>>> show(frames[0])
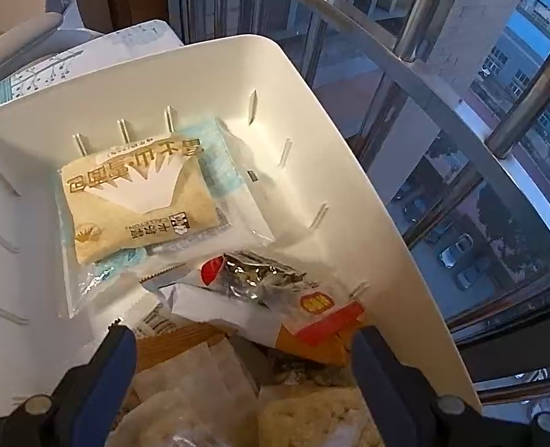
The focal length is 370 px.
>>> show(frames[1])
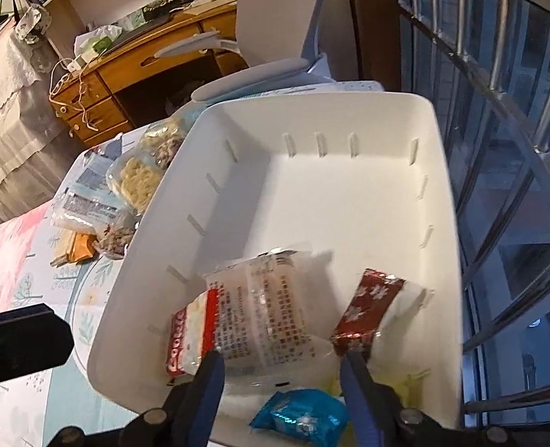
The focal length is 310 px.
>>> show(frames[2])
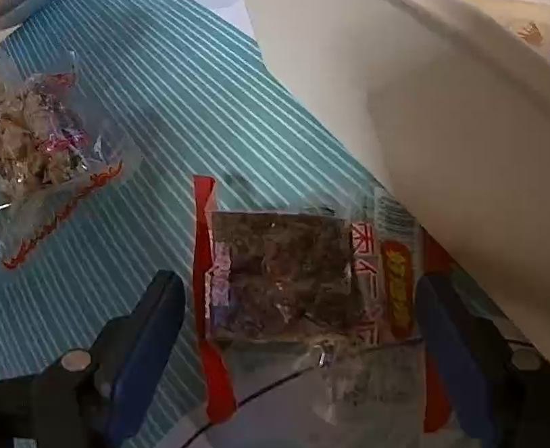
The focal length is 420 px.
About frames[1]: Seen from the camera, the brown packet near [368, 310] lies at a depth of 22.5 cm.
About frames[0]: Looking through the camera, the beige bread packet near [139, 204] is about 23.9 cm away.
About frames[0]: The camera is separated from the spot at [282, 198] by 29.0 cm.
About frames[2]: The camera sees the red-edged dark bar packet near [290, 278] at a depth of 11.5 cm.
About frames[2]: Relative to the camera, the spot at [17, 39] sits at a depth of 22.7 cm.
